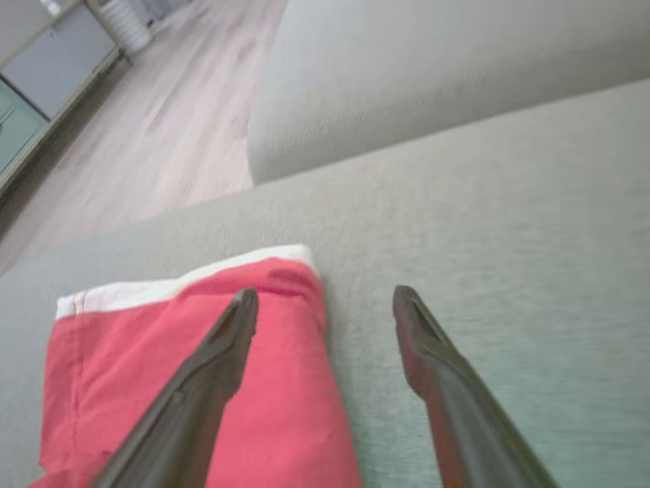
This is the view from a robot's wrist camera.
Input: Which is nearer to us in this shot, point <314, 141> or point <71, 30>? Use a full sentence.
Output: In this photo, of point <314, 141> and point <71, 30>, the one closer to the camera is point <314, 141>.
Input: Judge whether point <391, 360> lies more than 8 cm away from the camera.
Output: yes
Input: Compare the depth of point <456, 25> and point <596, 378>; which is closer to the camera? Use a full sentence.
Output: Comparing point <456, 25> and point <596, 378>, the smaller distance from the camera belongs to point <596, 378>.
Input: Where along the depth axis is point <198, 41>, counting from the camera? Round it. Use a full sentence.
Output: In this image, the depth of point <198, 41> is roughly 222 cm.
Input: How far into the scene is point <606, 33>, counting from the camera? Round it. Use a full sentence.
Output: The distance from the camera to point <606, 33> is 32 cm.
